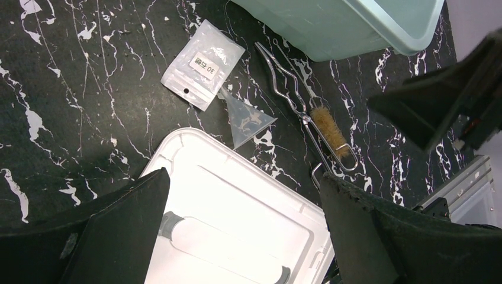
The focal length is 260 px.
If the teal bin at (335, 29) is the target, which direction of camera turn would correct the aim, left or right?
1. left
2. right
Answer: 2
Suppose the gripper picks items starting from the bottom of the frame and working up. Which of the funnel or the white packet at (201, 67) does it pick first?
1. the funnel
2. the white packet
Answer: 1
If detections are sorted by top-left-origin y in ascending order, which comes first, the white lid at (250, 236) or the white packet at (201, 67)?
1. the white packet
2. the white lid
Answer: 1
